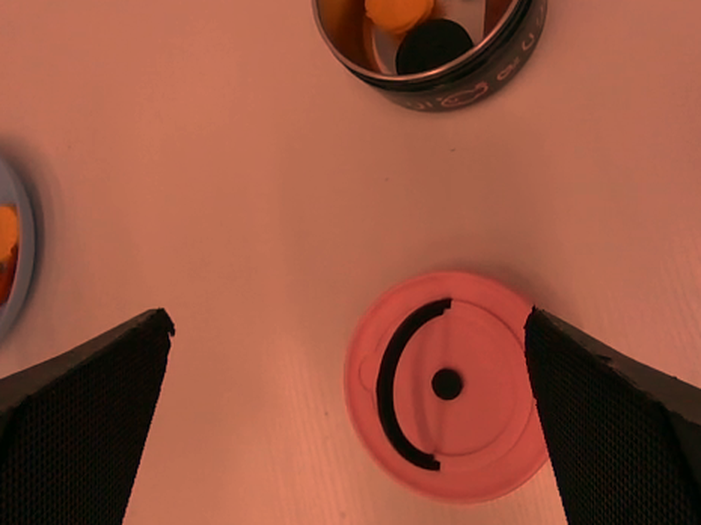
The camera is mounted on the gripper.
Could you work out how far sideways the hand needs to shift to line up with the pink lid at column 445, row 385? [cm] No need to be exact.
5 cm to the right
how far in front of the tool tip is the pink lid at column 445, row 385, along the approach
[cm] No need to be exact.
approximately 6 cm
